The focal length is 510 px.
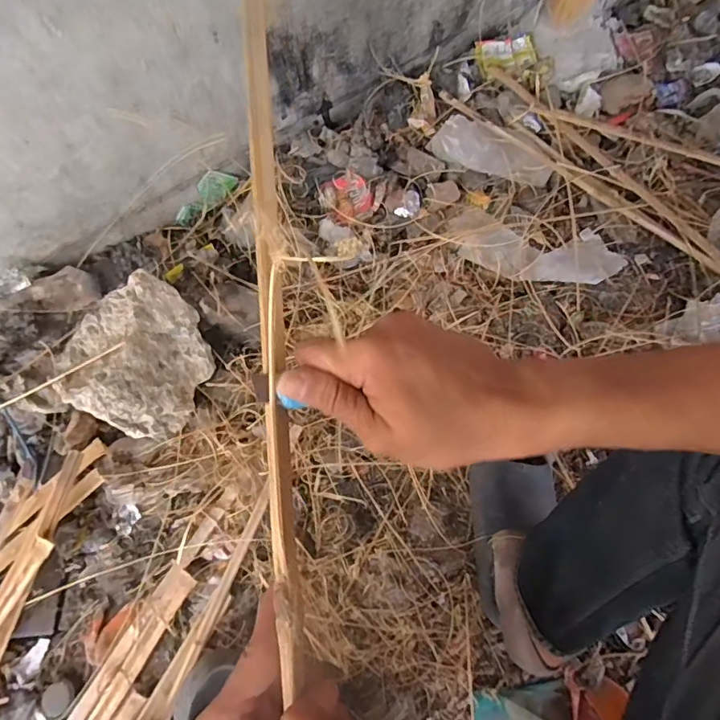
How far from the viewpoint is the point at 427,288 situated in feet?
2.88

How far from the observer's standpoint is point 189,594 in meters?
0.69

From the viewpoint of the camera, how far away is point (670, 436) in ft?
0.87

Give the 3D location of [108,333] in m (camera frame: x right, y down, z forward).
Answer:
(-0.371, -0.038, 0.747)

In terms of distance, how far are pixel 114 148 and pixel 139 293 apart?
21.2cm

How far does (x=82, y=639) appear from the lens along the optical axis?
27.38 inches

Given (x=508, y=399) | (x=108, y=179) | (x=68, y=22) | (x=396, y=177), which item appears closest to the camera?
(x=508, y=399)

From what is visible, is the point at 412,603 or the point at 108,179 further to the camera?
the point at 108,179

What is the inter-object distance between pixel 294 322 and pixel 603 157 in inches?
25.11

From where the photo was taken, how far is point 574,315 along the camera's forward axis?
32.78 inches

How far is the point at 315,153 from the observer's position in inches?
35.84

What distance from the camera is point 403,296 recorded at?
86.8 cm

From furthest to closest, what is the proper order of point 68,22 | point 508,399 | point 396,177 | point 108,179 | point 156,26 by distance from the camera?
point 396,177 → point 108,179 → point 156,26 → point 68,22 → point 508,399

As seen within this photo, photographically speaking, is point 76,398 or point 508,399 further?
point 76,398

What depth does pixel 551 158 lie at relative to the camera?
0.91 meters

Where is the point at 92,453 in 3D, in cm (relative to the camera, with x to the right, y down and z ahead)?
(-39.3, 13.7, 74.5)

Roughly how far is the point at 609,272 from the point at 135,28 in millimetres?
787

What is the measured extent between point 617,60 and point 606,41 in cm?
4.9

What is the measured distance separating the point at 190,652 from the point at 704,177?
1130 millimetres

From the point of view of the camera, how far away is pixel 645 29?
102.3cm

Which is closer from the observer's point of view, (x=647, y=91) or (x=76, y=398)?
(x=76, y=398)

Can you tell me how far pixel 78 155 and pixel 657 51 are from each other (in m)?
1.06

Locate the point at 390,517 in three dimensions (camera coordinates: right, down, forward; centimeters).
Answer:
(4.4, 22.6, 72.7)
